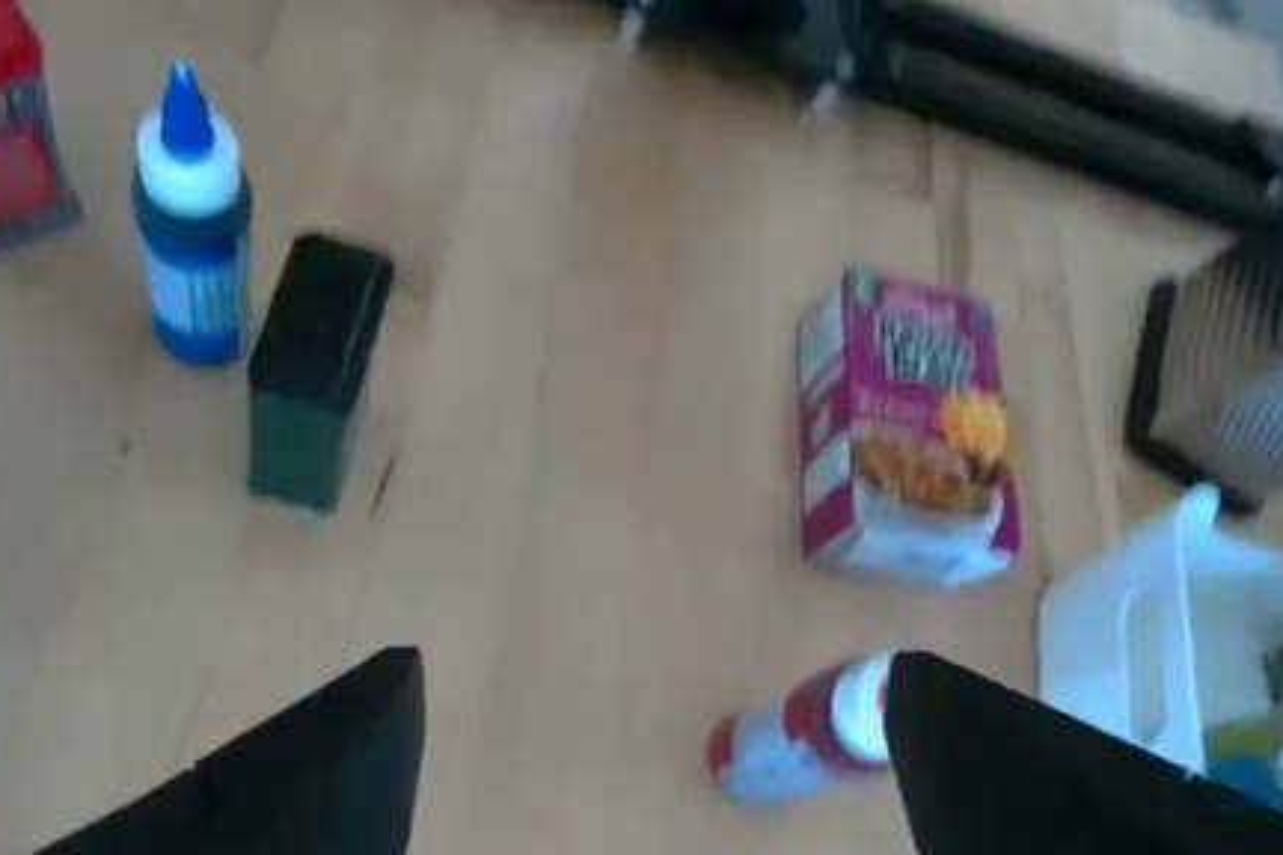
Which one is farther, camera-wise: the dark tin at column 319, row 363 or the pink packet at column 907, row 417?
the pink packet
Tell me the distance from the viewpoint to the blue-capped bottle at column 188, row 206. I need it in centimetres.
27.7 cm
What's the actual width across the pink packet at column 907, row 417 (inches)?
3.3 in
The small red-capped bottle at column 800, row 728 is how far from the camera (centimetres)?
29.1 cm
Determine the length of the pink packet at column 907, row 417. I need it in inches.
5.2 in
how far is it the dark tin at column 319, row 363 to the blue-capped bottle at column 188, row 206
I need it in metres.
0.061 m
